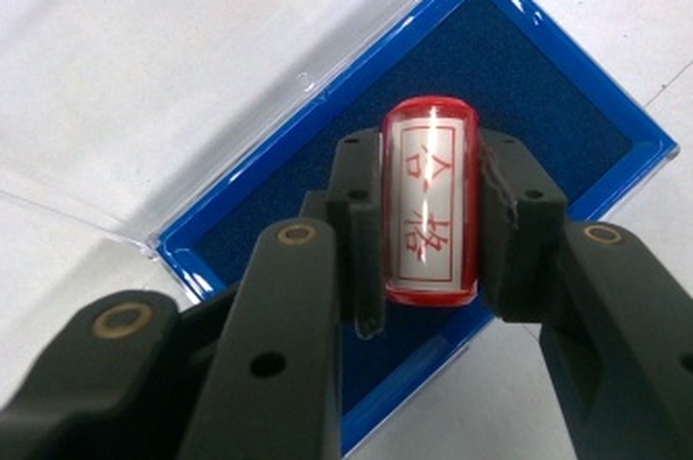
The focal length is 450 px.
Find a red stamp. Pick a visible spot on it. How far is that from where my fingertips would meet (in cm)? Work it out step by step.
Where the fingertips would meet: at (414, 192), depth ≈ 10.8 cm
Red stamp: at (430, 202), depth ≈ 10.1 cm
Ahead = object depth − fingertip depth = 10.1 − 10.8 = -0.7 cm
Right of the fingertips ≈ 0.3 cm
Down from the fingertips ≈ 0.2 cm
Distance = √(ahead² + right² + down²) = √((-0.7)² + 0.3² + 0.2²) = 0.8 cm
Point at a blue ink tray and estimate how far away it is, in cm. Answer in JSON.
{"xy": [503, 88], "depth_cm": 13.3}
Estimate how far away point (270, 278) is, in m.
0.069
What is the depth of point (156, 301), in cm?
6.6
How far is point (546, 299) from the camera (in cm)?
8.8
